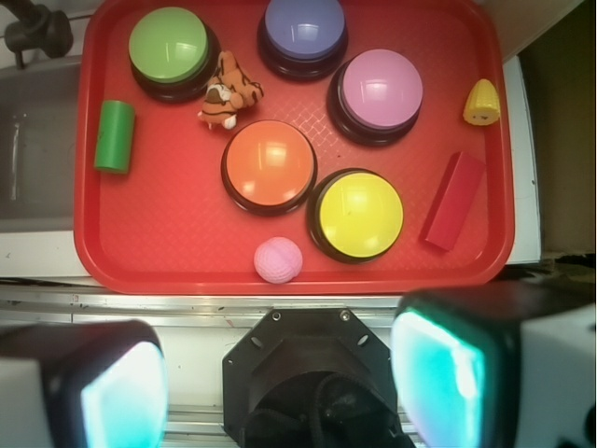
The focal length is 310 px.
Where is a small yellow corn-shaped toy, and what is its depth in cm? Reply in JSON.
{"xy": [482, 102], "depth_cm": 27.3}
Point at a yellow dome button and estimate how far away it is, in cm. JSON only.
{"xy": [361, 213], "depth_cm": 25.1}
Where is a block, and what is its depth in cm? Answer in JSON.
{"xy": [454, 200], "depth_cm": 28.3}
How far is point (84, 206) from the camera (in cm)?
27.4
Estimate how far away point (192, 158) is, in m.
0.291
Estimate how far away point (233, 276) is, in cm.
28.0
